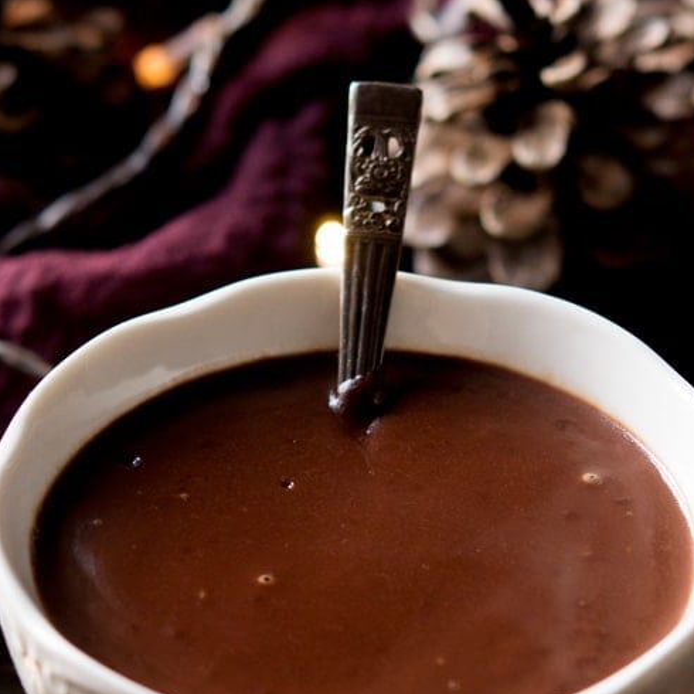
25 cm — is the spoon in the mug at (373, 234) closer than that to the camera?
Nope.

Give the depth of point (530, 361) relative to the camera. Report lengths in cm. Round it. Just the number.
42

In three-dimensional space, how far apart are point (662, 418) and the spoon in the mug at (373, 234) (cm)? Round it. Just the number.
5

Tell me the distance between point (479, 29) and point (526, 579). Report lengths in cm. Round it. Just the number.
16

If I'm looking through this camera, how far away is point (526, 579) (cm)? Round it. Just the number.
38

